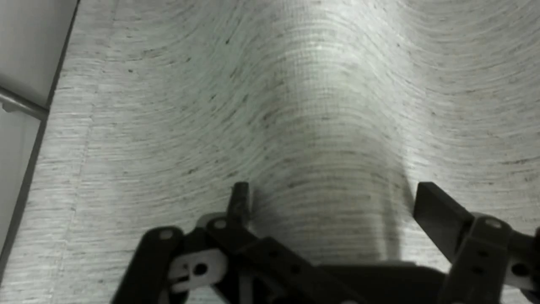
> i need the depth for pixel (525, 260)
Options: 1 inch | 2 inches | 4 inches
4 inches
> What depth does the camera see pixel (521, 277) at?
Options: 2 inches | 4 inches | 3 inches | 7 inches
4 inches
